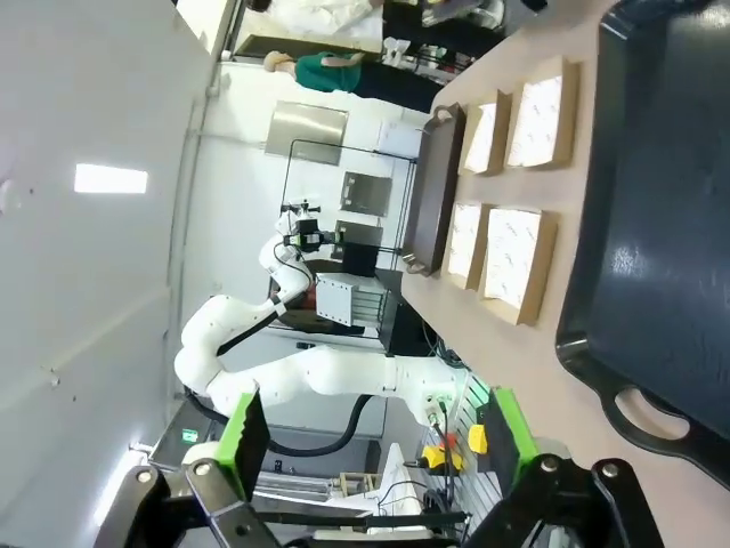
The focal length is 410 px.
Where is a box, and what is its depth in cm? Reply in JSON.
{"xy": [520, 236], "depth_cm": 51.4}
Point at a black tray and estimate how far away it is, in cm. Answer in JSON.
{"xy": [645, 322], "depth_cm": 29.7}
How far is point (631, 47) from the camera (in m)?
0.317
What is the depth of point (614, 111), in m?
0.345
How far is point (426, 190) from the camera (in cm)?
105.6
